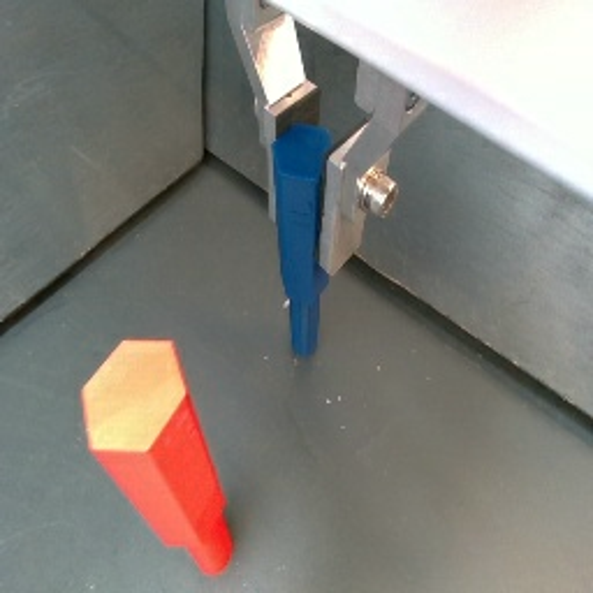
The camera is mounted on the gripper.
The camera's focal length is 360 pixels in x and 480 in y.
Question: Please compute the straight-line distance between the surface at <207, 142> and the surface at <482, 172>.
Answer: 20.1 centimetres

Question: Is the surface at <33, 293> nearer to the camera than the surface at <408, 455>, or the other way round?
Answer: The surface at <408, 455>

Question: How far away from the viewer does the surface at <524, 466> sit?
Answer: 16.9 centimetres

